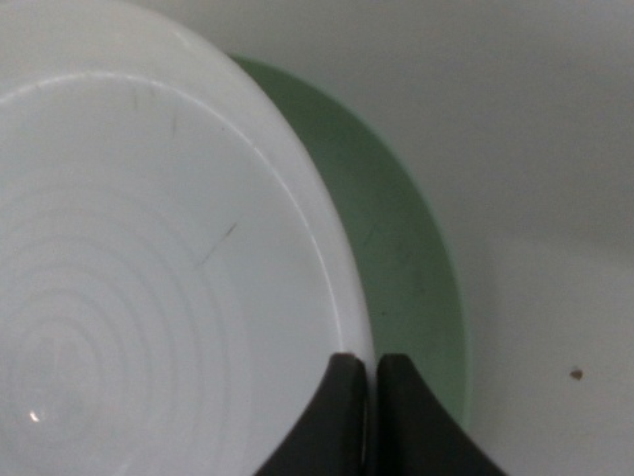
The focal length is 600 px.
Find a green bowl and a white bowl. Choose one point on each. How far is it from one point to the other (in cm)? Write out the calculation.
Green bowl: pixel (403, 265), depth ≈ 17.4 cm
White bowl: pixel (112, 265), depth ≈ 15.4 cm
Gap across the image ≈ 7.7 cm
Depth gap = 17.4 − 15.4 = 2.0 cm
Total distance = √(gap across the image² + depth gap²) = √(7.7² + 2.0²) = 8.0 cm
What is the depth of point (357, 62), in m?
0.186
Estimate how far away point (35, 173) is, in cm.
16.3
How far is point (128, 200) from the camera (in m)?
0.154
